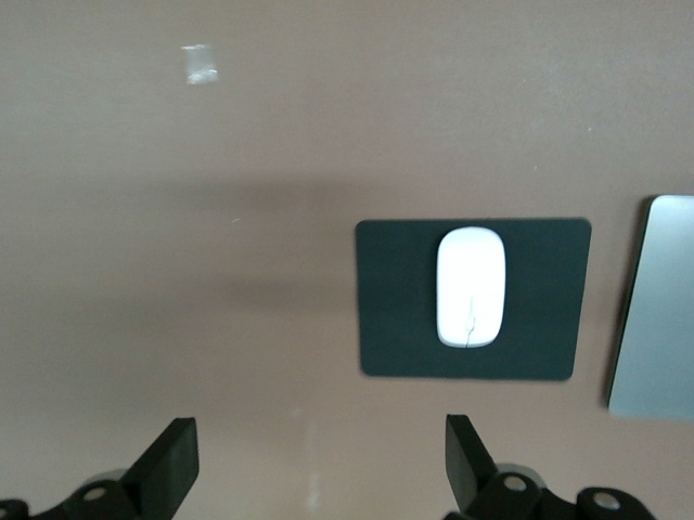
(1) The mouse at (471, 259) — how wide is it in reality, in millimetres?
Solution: about 59 mm
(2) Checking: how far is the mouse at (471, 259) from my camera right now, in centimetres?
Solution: about 37.1 cm
